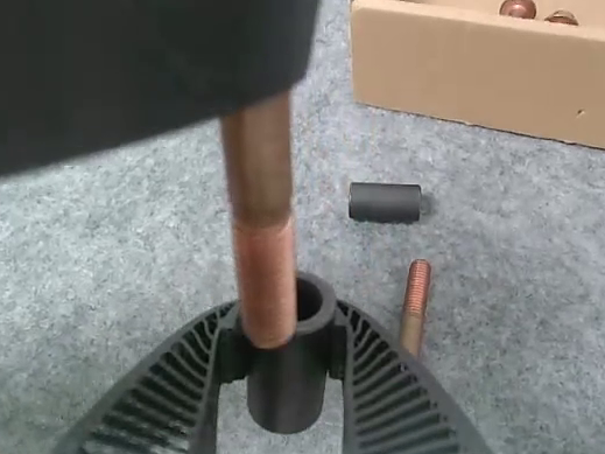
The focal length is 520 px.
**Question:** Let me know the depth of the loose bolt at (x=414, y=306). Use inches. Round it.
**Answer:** Maybe 9 in.

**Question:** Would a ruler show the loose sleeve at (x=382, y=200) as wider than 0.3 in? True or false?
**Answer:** True.

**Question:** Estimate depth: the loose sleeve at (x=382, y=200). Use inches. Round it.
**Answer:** Around 10 in.

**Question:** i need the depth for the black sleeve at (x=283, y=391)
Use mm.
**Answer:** It's 121 mm away.

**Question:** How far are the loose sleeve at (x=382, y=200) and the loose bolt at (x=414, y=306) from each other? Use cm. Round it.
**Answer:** Straight line: 5 cm.

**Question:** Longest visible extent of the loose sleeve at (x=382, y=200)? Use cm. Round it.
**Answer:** I make the loose sleeve at (x=382, y=200) about 3 cm.

